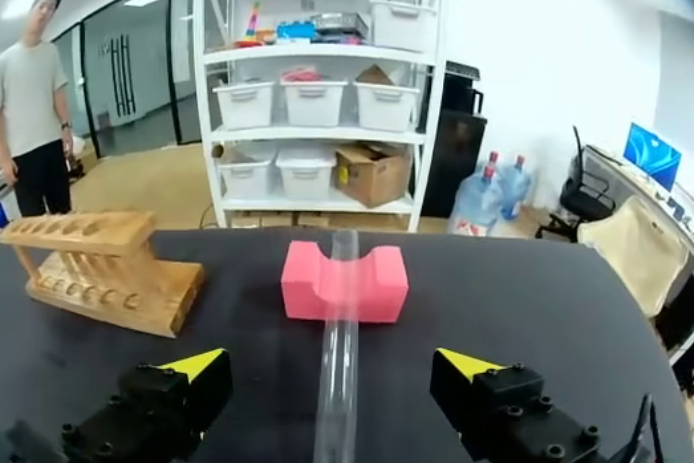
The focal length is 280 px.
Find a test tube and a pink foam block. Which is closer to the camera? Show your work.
Test tube: at (345, 349), depth ≈ 14.9 cm
Pink foam block: at (312, 289), depth ≈ 17.7 cm
Comparison: 14.9 < 17.7
Closer: test tube
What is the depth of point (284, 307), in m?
0.205
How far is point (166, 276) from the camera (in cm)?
19.8
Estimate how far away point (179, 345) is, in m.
0.168
